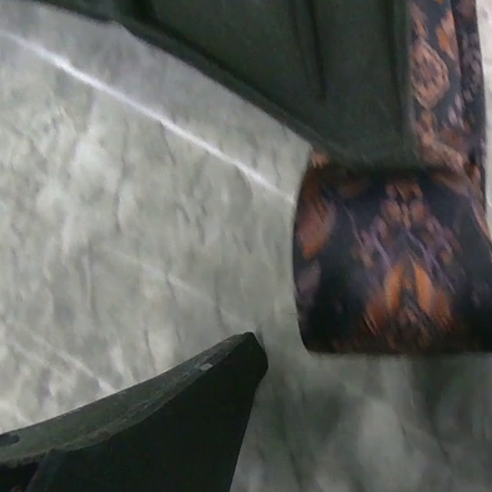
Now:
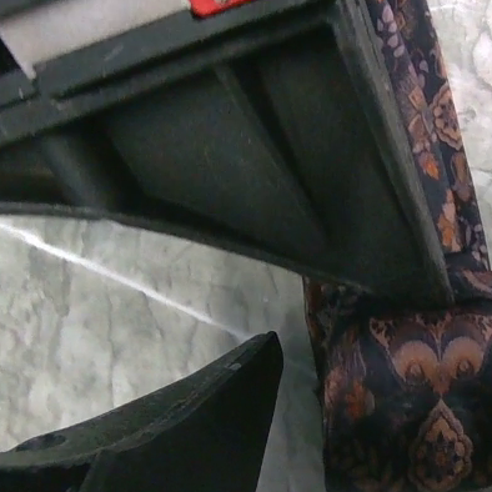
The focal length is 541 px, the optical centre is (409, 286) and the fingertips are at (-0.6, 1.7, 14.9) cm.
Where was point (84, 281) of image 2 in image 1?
[105, 105]
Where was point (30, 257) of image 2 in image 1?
[57, 79]
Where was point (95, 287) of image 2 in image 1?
[115, 111]
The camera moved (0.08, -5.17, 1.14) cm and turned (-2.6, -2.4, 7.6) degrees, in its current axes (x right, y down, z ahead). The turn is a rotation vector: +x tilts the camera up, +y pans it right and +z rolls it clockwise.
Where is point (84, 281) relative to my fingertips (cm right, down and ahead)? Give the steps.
In image 1: (105, 105)
Lens distortion: small
Without the rotation = (105, 105) rotated by (2.6, 2.4, -7.6) degrees = (108, 122)
Disparity in y = 122 - 281 = -159 px
Pixels from centre = 122 - 286 = -164 px
Depth = (focal length × move down - pixels from centre × move ahead) / disparity = (541 × (-5.17) - (-164) × 1.14) / (-159) = (-2796.97 - (-186.96)) / (-159) = -2610.01 / (-159) = 16.4 cm
Right of the camera ≈ -10.0 cm
Down from the camera ≈ -0.2 cm
From the fingertips = (right, down, depth) - fingertips = (-10.0, -0.2, 16.4) - (-0.6, 1.7, 14.9) = (-9.4, -1.9, 1.5) cm
If I closed now, would that point be between the fingertips? no
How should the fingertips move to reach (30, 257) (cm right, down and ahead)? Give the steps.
In image 1: (57, 79)
Lens distortion: small
Without the rotation = (57, 79) rotated by (2.6, 2.4, -7.6) degrees = (58, 103)
Disparity in y = 103 - 257 = -154 px
Pixels from centre = 103 - 286 = -183 px
Depth = (focal length × move down - pixels from centre × move ahead) / disparity = (541 × (-5.17) - (-183) × 1.14) / (-154) = (-2796.97 - (-208.62)) / (-154) = -2588.35 / (-154) = 16.8 cm
Right of the camera = (x - centre x) × depth / focal length = (30 - 409) × 16.8 / 541 = -11.8 cm
Down from the camera = (y - centre y) × depth / focal length = (257 - 286) × 16.8 / 541 = -0.9 cm
From the fingertips = (right, down, depth) - fingertips = (-11.8, -0.9, 16.8) - (-0.6, 1.7, 14.9) = (-11.2, -2.6, 1.9) cm
If I closed now, would that point be between the fingertips? no
